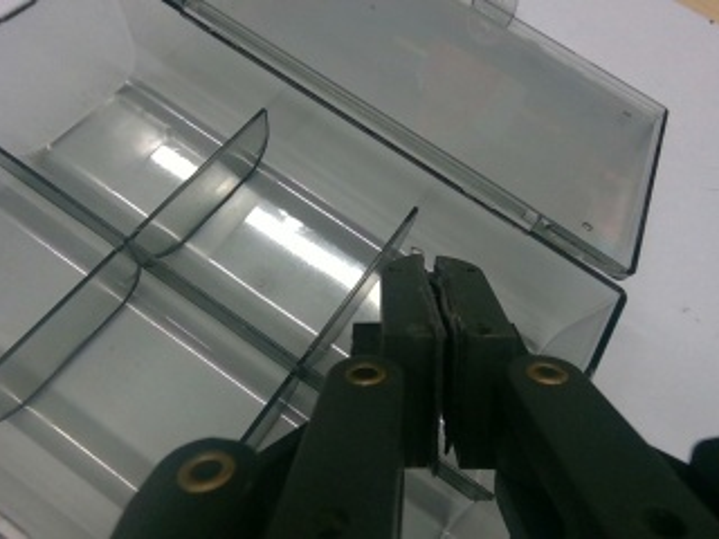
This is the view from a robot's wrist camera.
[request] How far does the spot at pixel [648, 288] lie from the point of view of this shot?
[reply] 17.9 cm
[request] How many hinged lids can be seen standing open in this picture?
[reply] There is one open lid.
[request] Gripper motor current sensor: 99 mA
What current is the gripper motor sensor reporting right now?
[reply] The gripper motor current sensor reads 99 mA.
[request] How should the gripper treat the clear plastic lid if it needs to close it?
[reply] Push it gently, without forcing it.
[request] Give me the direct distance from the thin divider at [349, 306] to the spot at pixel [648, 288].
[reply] 11.8 cm
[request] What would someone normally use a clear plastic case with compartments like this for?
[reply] It is normally used for storing and sorting small items.
